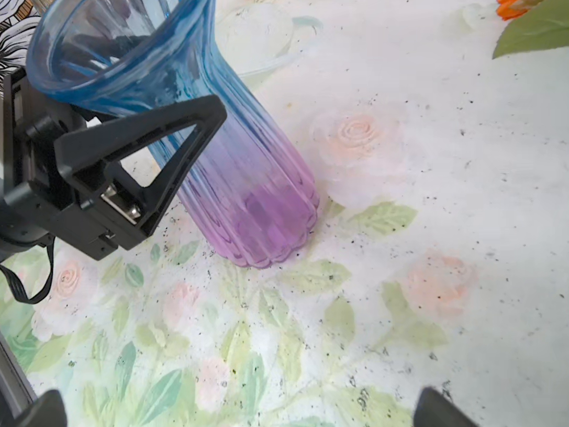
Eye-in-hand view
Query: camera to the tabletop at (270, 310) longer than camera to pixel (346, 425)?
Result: yep
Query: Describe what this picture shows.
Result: A black robotic gripper is at a tilted blue-and-purple ribbed glass vase over a surface with a faded floral pattern, with part of an orange flower and a green leaf at the top right.
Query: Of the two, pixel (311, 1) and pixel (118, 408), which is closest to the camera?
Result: pixel (118, 408)
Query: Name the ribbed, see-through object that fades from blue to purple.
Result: It is a vase.
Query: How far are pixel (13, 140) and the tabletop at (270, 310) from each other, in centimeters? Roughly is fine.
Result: 22 cm
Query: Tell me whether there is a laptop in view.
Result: No, there isn't.
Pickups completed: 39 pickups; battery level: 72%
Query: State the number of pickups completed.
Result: 39 pickups
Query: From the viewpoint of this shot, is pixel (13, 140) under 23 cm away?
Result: yep
